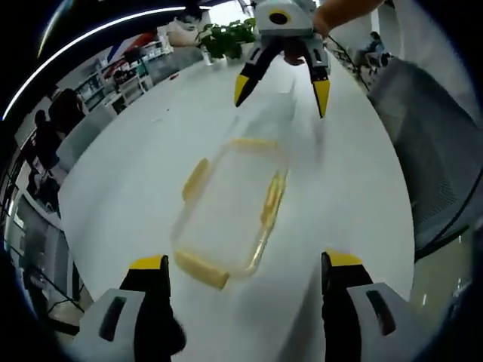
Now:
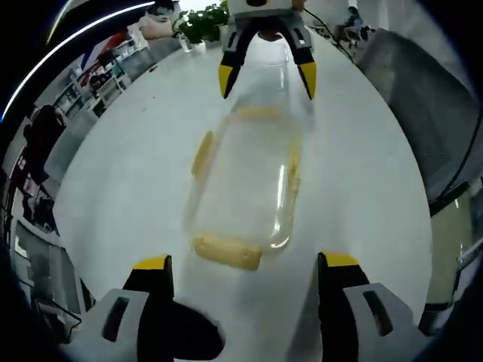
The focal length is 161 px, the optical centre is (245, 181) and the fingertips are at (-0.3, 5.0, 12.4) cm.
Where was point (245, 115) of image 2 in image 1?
[243, 145]
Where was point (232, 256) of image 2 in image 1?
[204, 273]
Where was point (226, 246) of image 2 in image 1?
[199, 265]
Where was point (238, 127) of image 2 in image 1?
[234, 156]
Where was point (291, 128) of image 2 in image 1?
[284, 162]
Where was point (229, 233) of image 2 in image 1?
[206, 253]
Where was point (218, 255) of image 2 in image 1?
[193, 270]
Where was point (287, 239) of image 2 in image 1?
[252, 267]
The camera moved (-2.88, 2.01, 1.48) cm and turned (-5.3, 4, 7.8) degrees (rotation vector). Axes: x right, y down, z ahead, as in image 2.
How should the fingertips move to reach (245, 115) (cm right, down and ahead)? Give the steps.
Same point in image 1: (243, 145)
Lens distortion: small
With the camera's turn undone = (243, 145) rotated by (5.3, -4, -7.8) degrees = (226, 130)
Shift in x = 226 - 245 = -19 px
Pixels from centre = 226 - 245 = -19 px
Depth = (focal length * move right - pixels from centre * move ahead) / shift = (161 * (-2.88) - (-19) * 1.48) / (-19) = (-463.68 - (-28.12)) / (-19) = -435.56 / (-19) = 22.9 cm
Right of the camera: about 0.0 cm
Down from the camera: about -10.0 cm
Offset = (right, down, depth) - fingertips = (0.0, -10.0, 22.9) - (-0.3, 5.0, 12.4) = (0.3, -15.0, 10.5) cm
Between the fingers? no
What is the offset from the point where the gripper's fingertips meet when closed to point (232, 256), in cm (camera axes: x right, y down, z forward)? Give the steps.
Same point in image 1: (204, 273)
Lens distortion: too large to triangulate
Depth: about 13.0 cm
Right of the camera: about -1.1 cm
Down from the camera: about 6.5 cm
Offset = (right, down, depth) - fingertips = (-1.1, 6.5, 13.0) - (-0.3, 5.0, 12.4) = (-0.8, 1.5, 0.6) cm
Between the fingers? maybe
